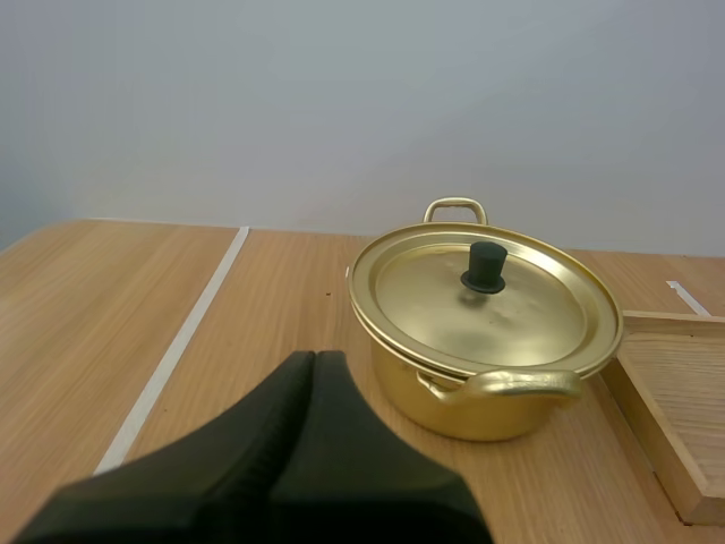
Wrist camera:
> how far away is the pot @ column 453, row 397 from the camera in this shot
roughly 8.7 inches
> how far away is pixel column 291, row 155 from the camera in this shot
roughly 17.7 inches
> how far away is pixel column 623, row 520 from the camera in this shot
roughly 9.1 inches
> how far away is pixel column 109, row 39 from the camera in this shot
roughly 15.7 inches
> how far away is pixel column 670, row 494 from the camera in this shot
roughly 9.6 inches
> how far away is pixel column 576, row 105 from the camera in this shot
roughly 16.2 inches
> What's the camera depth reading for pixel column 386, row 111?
roughly 16.7 inches
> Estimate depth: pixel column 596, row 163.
roughly 17.4 inches
